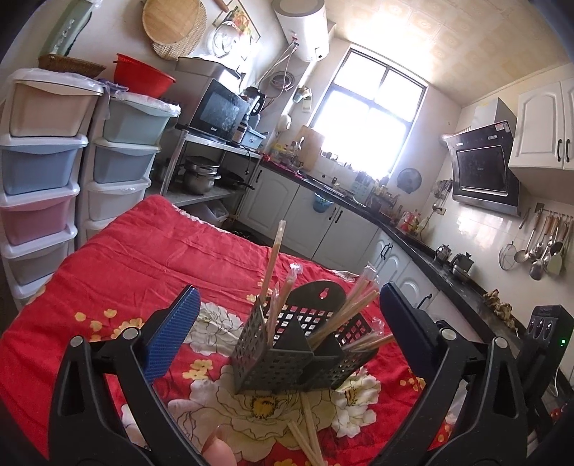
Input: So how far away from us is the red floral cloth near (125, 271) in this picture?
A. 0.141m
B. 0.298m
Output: B.
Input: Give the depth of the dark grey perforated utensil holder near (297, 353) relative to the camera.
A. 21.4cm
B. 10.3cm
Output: A.
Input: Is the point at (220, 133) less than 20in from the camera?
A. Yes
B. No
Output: B.
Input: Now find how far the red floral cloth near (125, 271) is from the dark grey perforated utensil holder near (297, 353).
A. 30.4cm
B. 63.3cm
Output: A.
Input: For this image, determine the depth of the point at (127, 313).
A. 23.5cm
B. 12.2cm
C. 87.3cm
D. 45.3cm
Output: A.
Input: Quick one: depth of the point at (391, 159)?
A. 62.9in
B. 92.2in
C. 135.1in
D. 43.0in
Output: B.
